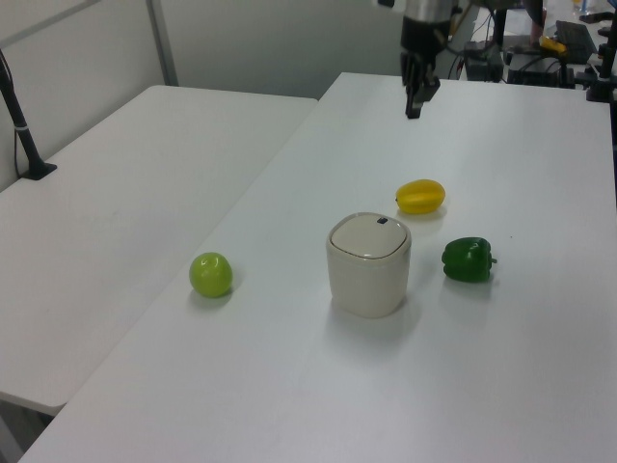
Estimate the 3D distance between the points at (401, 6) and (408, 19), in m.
0.030
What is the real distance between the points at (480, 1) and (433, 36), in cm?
13.2
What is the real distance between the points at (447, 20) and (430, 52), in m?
0.057
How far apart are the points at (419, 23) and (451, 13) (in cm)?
5.3
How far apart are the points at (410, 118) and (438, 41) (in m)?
0.151
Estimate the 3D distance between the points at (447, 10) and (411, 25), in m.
0.060
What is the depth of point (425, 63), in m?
0.935
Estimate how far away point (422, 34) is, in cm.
90.8
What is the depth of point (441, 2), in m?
0.868
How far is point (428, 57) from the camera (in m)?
0.930
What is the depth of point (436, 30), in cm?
90.7
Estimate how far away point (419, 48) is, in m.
0.923
